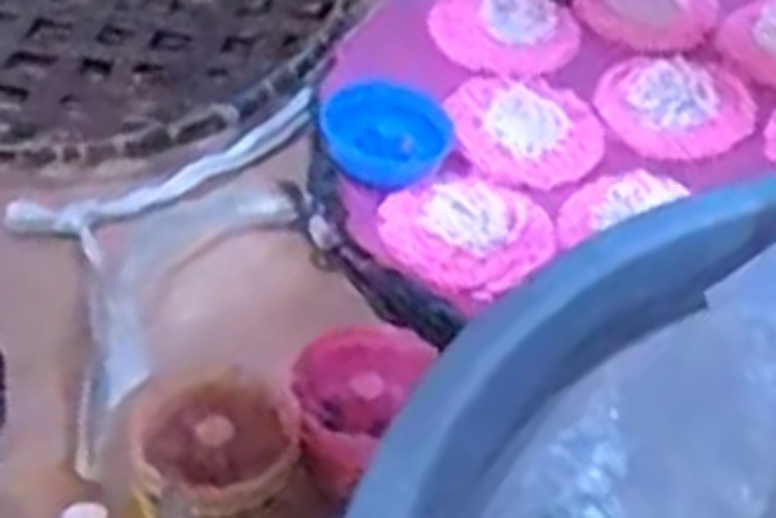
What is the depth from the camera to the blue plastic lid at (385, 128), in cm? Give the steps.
Opposite edges: (318, 135), (453, 135)
Actual span parallel to the image plane: about 6.4 cm
Span in pixels = 453 - 318 = 135 px
Focal length: about 1370 px
Depth = focal length * actual span / span in pixels = 1370 * 6.4 / 135 = 64.9 cm
